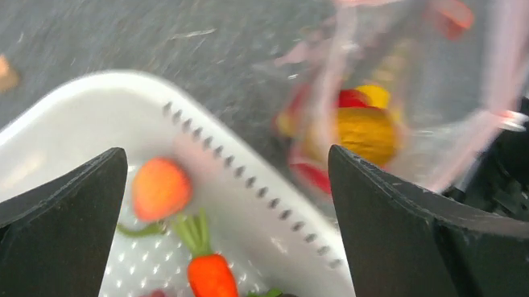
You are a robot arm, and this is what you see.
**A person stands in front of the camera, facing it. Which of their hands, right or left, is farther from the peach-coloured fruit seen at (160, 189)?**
Left

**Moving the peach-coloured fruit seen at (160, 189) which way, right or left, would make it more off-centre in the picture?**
Left

